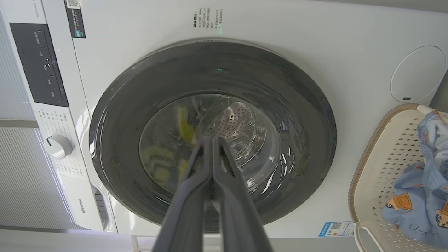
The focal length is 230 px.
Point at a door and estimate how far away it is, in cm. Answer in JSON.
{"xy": [210, 65], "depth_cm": 33.4}
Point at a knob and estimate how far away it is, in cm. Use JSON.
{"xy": [59, 146], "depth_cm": 44.4}
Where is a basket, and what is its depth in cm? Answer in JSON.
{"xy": [389, 157], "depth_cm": 43.8}
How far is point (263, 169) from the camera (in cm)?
49.9
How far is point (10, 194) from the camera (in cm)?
203.1
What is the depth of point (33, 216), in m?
2.137
